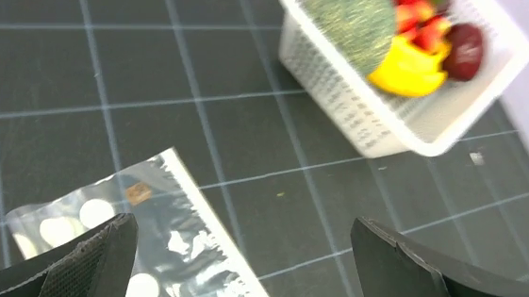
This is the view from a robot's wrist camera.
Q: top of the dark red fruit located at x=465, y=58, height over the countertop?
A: It reaches 0.087 metres.
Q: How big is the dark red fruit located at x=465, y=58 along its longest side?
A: About 0.082 metres, I think.
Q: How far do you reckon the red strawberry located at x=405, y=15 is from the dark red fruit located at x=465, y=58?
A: Just about 0.129 metres.
